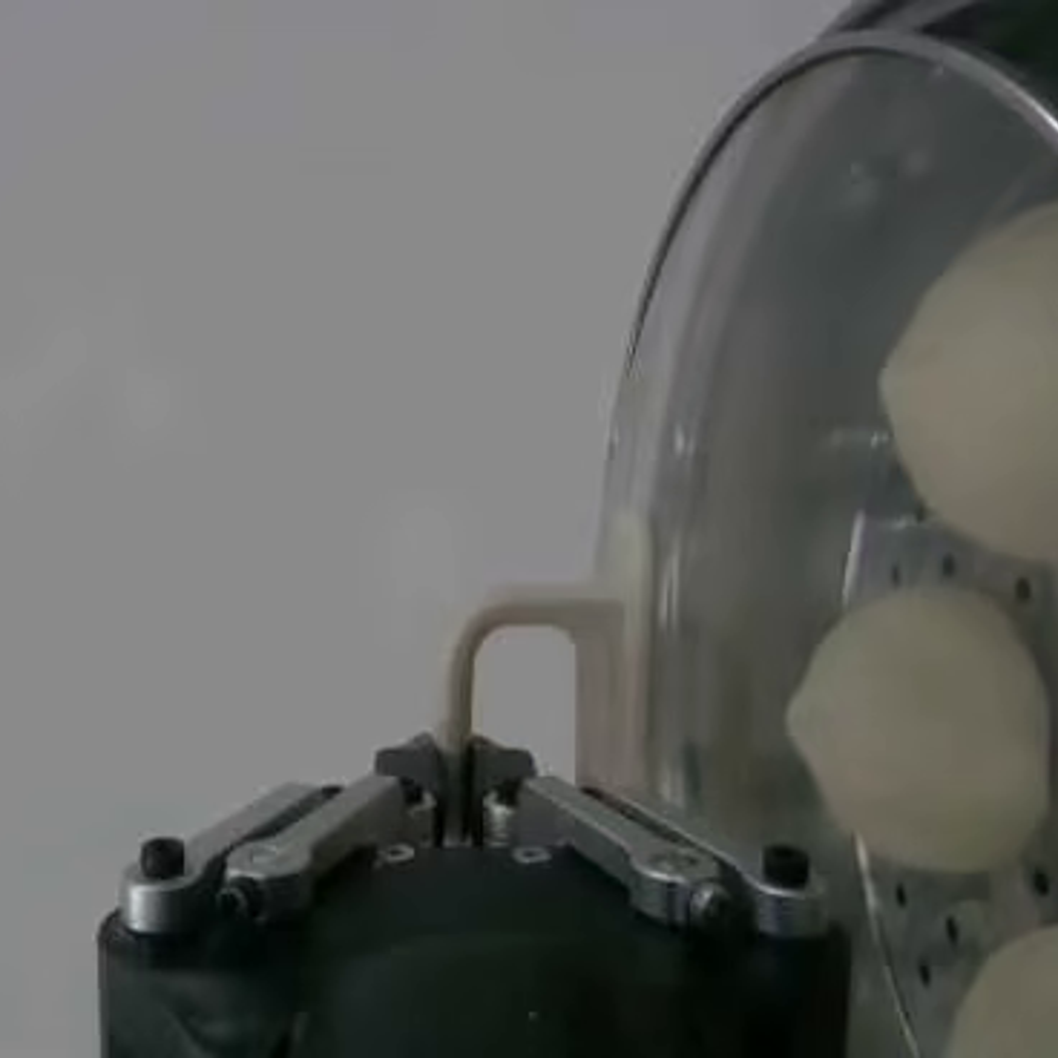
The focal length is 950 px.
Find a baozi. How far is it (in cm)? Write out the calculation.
Pixel: (918, 725)
Edge pixels: (917, 587), (917, 866)
Apparent span = 866 - 587 = 279 px
Actual span ≈ 7.2 cm
Distance = focal length · actual span / apparent span = 950 · 7.2 / 279 = 24.5 cm
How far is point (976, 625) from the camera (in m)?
0.237
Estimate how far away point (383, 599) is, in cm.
51.3
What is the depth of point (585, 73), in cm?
52.4
